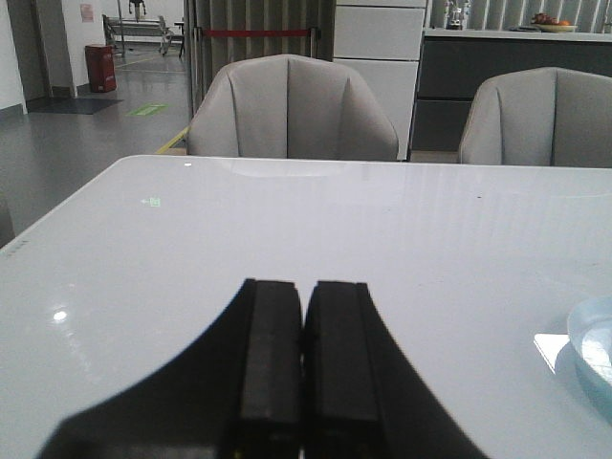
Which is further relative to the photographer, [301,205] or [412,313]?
[301,205]

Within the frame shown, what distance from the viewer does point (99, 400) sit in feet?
1.088

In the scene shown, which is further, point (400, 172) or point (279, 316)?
point (400, 172)

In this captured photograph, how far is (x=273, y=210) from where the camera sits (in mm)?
663

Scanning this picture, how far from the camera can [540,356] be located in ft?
1.284

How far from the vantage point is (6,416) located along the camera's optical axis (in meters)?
0.318

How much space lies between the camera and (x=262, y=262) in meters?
0.525

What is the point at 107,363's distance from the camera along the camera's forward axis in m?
0.369

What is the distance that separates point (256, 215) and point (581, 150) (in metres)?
0.800

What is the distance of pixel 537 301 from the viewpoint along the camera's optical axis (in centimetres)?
46.7

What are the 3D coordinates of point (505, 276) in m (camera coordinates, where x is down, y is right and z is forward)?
(0.074, 0.215, 0.511)

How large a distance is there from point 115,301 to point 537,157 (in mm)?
956

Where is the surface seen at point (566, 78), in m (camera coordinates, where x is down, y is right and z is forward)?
(-0.291, 0.583, 1.063)

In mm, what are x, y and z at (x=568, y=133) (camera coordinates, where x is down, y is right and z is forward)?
(-167, 584, 1055)

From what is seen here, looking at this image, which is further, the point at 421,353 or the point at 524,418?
the point at 421,353

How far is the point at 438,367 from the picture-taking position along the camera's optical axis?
376 mm

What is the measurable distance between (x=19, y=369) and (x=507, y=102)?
3.328 feet

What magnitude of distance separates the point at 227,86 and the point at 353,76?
30.4cm

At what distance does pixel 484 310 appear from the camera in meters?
0.451

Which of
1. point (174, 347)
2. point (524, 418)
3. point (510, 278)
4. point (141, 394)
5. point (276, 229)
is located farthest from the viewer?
point (276, 229)

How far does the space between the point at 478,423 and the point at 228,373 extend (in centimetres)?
30.6

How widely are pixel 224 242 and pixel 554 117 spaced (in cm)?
86.0

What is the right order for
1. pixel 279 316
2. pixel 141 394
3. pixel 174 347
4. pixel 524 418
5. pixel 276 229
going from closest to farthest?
pixel 141 394, pixel 279 316, pixel 524 418, pixel 174 347, pixel 276 229
